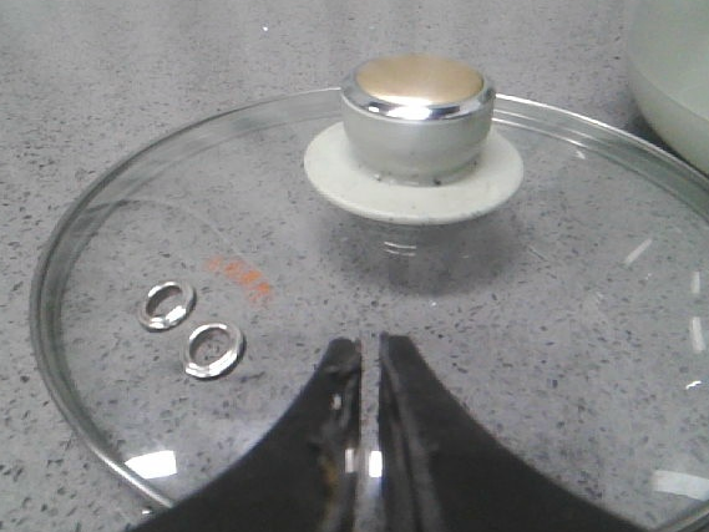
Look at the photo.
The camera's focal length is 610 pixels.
[request] which of point (644, 130) and point (343, 469) does the camera see from farther away
[reply] point (644, 130)
[request] How far from point (576, 241) is point (644, 130)? Use m. Digits only.
[reply] 0.108
[request] Quick one: how much further out is point (325, 101) than point (429, 447)? Use m. Digits only.
[reply] 0.248
